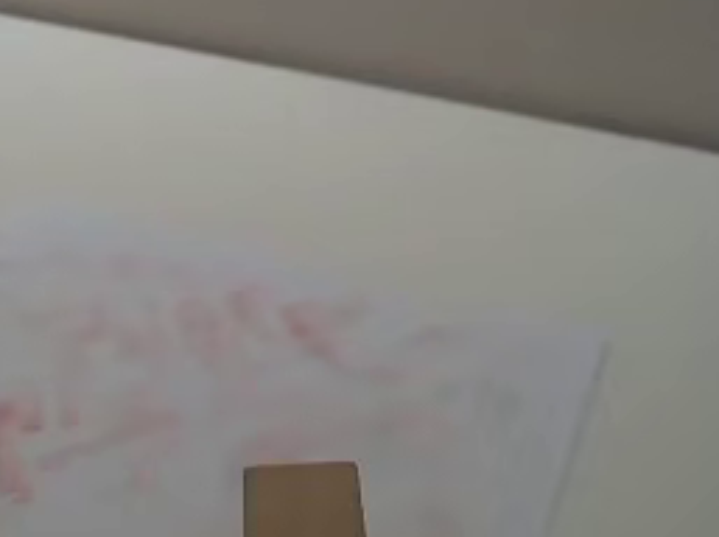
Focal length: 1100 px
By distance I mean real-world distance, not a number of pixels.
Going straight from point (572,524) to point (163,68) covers 31.5 centimeters.
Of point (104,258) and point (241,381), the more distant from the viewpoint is point (104,258).
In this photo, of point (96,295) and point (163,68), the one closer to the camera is point (96,295).
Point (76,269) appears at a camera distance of 36.1 centimeters.
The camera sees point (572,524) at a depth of 28.6 centimeters.
